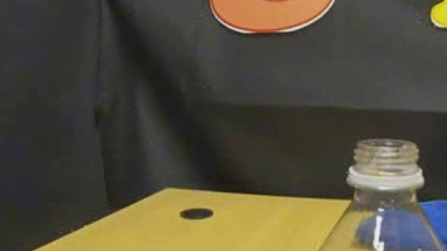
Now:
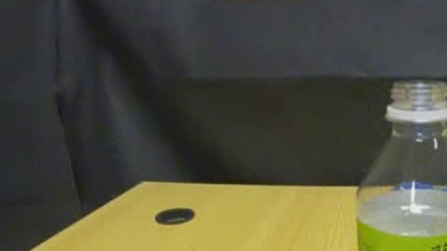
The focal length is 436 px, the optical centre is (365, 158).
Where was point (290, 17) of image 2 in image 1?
[300, 55]
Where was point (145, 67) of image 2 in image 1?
[175, 90]
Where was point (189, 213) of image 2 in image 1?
[208, 212]
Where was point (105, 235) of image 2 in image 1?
[137, 224]
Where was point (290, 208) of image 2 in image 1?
[291, 212]
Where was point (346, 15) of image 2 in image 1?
[346, 56]
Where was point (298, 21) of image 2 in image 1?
[307, 59]
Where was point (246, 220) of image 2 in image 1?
[256, 220]
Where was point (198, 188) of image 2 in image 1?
[212, 195]
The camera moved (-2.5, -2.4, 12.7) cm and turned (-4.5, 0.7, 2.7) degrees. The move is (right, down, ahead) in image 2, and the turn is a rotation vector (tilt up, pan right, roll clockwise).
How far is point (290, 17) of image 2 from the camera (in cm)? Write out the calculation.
Same point in image 1: (300, 55)
Lens distortion: too large to triangulate
Estimated depth ≈ 59.8 cm
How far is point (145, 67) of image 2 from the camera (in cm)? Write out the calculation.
Same point in image 1: (175, 90)
Lens distortion: too large to triangulate
Estimated depth ≈ 63.7 cm
